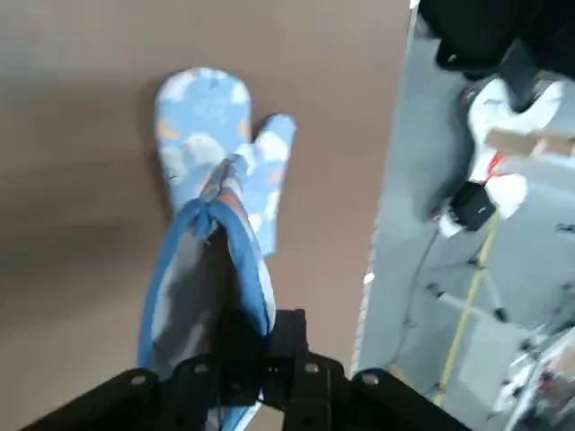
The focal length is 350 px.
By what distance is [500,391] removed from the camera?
2200 mm

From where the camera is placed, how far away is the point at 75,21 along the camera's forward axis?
0.31m

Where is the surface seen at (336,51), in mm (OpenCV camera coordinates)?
(61, -223, 459)

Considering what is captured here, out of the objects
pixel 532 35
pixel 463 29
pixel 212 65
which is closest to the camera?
pixel 212 65

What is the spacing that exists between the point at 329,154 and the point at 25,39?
369mm

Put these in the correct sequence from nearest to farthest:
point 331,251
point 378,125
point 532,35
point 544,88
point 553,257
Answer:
point 378,125
point 331,251
point 532,35
point 544,88
point 553,257

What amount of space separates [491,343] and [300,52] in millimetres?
2375

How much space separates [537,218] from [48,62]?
330.0 cm

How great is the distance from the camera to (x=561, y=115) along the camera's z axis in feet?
7.17

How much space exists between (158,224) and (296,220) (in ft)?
0.67

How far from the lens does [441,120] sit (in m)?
1.74

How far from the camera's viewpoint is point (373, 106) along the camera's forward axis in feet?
1.73

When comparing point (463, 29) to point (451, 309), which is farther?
point (451, 309)

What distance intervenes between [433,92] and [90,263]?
1665 mm

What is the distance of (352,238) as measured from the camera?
0.62 meters

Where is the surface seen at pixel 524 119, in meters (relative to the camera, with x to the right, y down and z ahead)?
(1.295, -0.551, 1.906)

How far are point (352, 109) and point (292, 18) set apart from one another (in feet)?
0.51

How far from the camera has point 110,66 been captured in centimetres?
34.0

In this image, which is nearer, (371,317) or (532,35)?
(532,35)

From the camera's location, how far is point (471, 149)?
195.2 cm

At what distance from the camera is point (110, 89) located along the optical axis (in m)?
0.35

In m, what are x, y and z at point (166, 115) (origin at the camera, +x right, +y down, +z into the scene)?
(-0.130, -0.109, 0.363)

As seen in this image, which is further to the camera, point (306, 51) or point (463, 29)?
point (463, 29)
